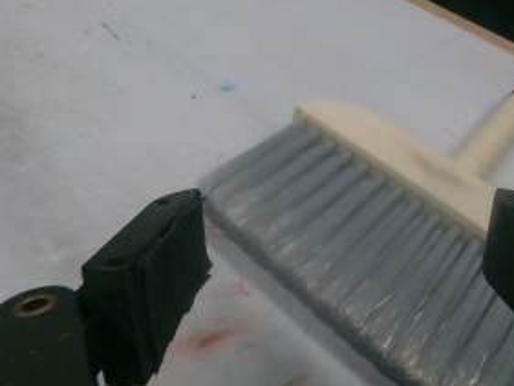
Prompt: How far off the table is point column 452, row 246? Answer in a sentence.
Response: Its height is 1.6 centimetres.

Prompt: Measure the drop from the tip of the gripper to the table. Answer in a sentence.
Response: I'd estimate 5.0 centimetres.

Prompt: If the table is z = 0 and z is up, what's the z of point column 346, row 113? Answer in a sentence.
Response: Its height is 2.3 centimetres.

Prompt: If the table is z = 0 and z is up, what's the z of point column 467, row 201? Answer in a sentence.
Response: It's 2.4 centimetres up.

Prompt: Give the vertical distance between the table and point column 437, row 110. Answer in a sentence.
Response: It's 0.0 centimetres up.

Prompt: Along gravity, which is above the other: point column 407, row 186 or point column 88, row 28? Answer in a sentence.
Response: It's point column 407, row 186.

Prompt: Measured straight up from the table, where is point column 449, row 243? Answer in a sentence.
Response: It's 1.7 centimetres up.

